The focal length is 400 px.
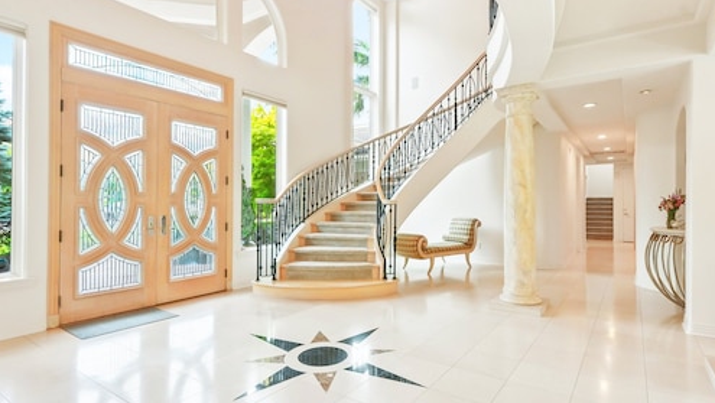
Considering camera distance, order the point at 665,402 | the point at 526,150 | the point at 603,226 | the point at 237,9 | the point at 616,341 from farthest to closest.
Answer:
the point at 603,226
the point at 237,9
the point at 526,150
the point at 616,341
the point at 665,402

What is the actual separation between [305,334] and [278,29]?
518cm

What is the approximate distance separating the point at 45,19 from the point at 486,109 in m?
5.55

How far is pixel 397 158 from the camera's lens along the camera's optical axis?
7.18 m

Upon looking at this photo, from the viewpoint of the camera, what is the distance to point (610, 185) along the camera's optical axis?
13959 millimetres

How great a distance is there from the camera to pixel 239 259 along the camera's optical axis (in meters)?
5.99

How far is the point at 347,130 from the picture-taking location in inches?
321

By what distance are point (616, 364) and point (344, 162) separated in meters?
5.72

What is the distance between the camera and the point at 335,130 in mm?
7886

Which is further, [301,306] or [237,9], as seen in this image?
[237,9]

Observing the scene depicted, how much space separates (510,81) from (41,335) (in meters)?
5.49

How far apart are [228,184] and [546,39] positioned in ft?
14.7

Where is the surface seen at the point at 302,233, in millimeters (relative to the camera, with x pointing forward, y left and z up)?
(6450, 866, -509)

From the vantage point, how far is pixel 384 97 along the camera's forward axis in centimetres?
1020

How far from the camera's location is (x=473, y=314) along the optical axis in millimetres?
4525

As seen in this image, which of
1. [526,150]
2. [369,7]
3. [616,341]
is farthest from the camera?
[369,7]

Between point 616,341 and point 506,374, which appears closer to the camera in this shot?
point 506,374

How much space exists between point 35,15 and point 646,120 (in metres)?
7.99

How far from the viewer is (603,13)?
139 inches

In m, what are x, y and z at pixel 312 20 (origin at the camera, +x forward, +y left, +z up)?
(7.39, 0.81, 3.33)

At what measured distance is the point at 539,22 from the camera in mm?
2944

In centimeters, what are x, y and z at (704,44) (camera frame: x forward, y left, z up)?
(355, -328, 149)
